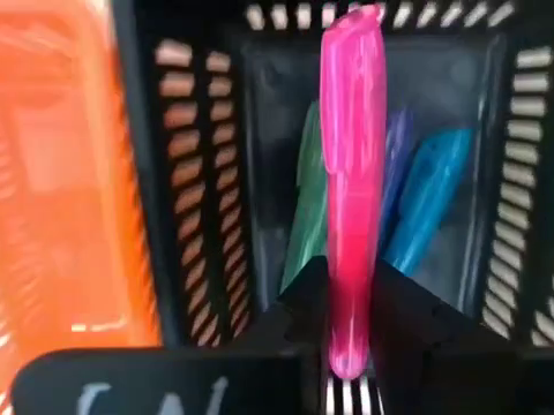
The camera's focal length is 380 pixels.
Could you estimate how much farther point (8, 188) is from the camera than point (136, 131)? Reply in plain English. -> That's about 0.063 metres.
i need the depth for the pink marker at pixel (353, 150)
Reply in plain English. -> Somewhere near 0.073 metres.
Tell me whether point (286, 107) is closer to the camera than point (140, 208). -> nope
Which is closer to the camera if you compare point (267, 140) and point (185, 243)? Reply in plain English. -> Looks like point (185, 243).
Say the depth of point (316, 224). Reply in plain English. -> I'd estimate 0.127 metres.
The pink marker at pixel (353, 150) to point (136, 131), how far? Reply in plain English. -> Roughly 0.045 metres.
